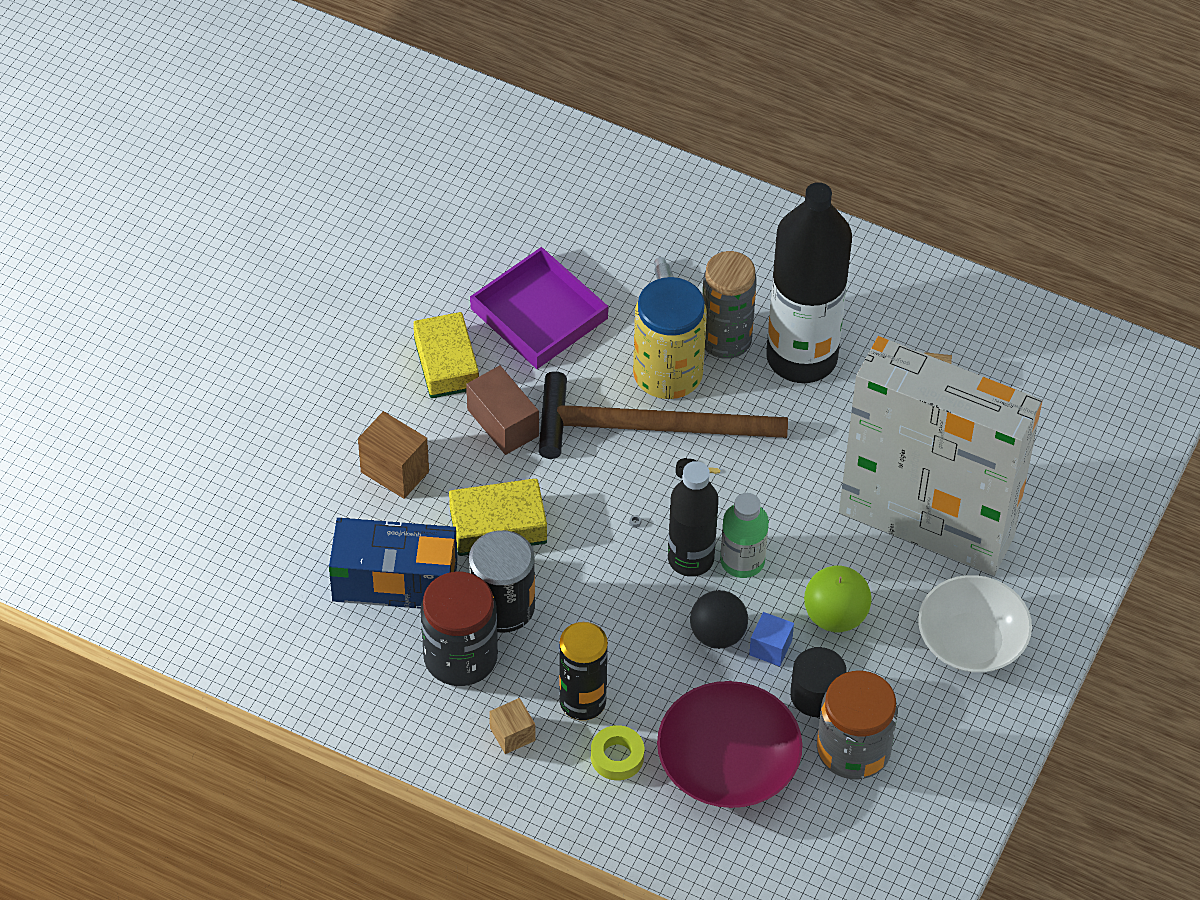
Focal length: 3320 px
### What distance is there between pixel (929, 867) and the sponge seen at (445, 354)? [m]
0.87 m

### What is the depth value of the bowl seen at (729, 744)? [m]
3.74 m

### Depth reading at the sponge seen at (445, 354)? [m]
4.00 m

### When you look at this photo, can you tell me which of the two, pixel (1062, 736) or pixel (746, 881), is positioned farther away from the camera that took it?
pixel (1062, 736)

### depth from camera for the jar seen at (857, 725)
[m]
3.63 m

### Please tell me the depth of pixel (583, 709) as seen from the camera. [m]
3.73 m

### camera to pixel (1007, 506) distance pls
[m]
3.75 m

